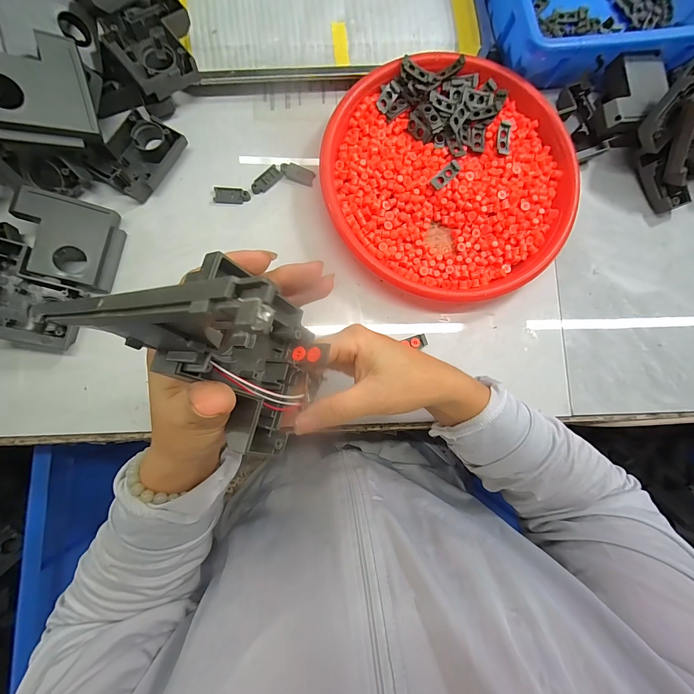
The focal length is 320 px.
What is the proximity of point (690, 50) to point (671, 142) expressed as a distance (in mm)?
124

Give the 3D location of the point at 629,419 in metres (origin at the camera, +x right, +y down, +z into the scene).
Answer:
(0.298, 0.076, 0.338)

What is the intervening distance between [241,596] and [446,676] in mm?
122

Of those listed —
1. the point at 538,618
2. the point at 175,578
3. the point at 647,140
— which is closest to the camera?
the point at 538,618

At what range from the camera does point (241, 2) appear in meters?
0.348

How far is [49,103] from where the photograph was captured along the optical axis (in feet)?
0.842

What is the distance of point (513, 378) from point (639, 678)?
0.722ft

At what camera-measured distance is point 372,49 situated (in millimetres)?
354

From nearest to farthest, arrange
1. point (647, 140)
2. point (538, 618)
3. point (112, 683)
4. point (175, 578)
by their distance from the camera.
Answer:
point (538, 618) → point (112, 683) → point (175, 578) → point (647, 140)

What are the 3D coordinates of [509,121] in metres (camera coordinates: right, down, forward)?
(0.174, -0.242, 0.343)

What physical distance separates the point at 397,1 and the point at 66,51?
1.092 feet

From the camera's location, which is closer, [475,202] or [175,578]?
[175,578]

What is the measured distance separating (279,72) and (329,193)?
0.152 meters

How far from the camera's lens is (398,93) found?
326 mm

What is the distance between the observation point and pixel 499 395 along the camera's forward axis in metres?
0.249

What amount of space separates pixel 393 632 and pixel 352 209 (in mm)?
318

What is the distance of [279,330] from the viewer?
0.188 meters

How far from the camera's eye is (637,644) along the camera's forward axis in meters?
0.160

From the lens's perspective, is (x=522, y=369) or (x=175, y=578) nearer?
(x=175, y=578)

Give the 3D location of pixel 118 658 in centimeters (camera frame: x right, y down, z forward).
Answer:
(-14.7, 20.0, 20.6)

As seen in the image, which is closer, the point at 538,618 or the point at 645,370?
the point at 538,618

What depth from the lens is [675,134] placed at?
315 mm

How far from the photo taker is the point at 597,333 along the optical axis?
0.339m
